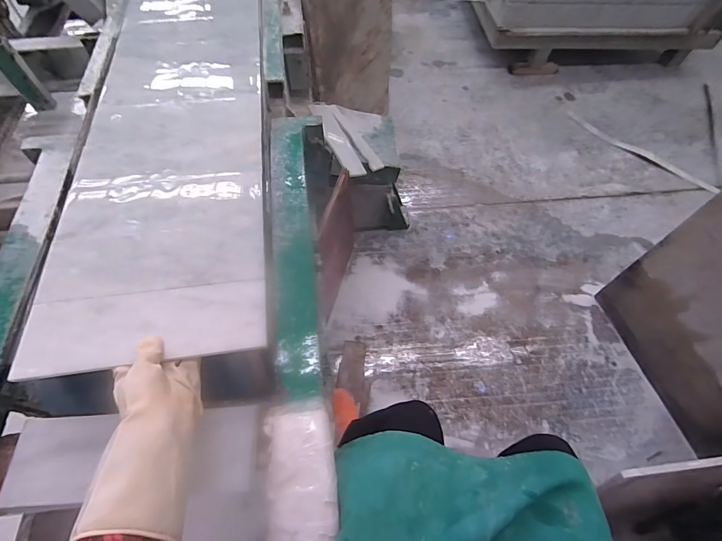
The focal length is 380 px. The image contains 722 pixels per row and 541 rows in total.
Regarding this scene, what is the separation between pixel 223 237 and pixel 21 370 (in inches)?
11.21

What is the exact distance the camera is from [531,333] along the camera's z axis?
1.281 meters

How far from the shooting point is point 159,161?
0.647 meters

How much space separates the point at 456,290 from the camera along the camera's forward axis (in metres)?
1.347

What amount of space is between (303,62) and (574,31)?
1.484 meters

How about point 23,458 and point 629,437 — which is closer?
point 23,458

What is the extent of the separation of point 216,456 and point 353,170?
2.928 ft

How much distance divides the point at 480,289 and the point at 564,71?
155.0 cm

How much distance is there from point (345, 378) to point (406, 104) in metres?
1.438

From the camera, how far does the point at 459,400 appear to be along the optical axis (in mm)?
1168

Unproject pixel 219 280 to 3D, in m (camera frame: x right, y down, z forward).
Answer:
(-0.197, 0.014, 0.523)

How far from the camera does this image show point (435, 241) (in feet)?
4.812

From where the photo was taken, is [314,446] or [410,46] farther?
[410,46]

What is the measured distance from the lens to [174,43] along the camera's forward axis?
0.808 m

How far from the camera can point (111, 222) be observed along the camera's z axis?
0.567 m

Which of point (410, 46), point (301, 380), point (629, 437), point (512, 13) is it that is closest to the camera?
point (301, 380)

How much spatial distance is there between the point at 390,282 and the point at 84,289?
38.48 inches

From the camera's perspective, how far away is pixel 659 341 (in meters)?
1.115

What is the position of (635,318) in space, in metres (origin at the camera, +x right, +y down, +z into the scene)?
(0.856, 0.151, 1.173)

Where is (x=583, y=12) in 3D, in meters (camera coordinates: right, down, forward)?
(1.035, -1.206, 1.755)

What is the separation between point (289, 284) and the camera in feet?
1.773

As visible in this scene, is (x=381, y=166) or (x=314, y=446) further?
(x=381, y=166)

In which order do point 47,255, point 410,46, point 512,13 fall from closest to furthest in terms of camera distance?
1. point 47,255
2. point 512,13
3. point 410,46
